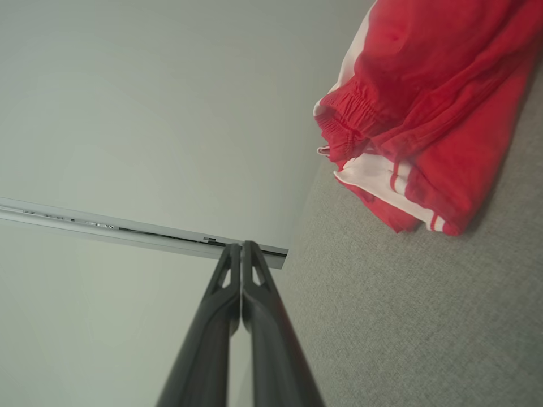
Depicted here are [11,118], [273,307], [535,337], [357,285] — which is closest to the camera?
[273,307]

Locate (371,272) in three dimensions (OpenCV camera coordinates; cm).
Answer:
(9.8, 6.9, 28.3)

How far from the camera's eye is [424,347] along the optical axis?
0.660 ft

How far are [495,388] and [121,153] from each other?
72.0cm

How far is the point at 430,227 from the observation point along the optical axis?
0.22 metres

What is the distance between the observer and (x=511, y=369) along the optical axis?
15.1 cm

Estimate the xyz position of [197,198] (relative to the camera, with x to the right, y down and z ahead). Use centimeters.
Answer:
(-19.0, -1.3, 70.1)

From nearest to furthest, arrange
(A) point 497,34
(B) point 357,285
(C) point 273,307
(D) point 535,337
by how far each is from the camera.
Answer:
(C) point 273,307 < (D) point 535,337 < (A) point 497,34 < (B) point 357,285

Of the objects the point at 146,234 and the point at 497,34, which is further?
the point at 146,234

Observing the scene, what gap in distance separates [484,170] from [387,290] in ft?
0.39

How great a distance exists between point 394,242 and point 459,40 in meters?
0.16

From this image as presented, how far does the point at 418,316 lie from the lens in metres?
0.21

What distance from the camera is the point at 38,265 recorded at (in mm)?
680

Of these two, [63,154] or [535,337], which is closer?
[535,337]

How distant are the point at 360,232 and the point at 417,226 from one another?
0.08m

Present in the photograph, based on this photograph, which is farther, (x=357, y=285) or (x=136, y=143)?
(x=136, y=143)

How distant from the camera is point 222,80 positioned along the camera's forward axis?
0.62 m

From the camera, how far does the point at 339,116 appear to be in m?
0.28

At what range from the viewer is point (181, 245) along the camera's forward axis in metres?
0.73

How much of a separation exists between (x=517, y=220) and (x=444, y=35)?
12.7 cm

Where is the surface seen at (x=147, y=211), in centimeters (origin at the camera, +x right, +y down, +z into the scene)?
(-32.1, 2.0, 69.5)

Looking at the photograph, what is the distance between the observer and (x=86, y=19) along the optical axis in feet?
1.78

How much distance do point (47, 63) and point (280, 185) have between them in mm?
576
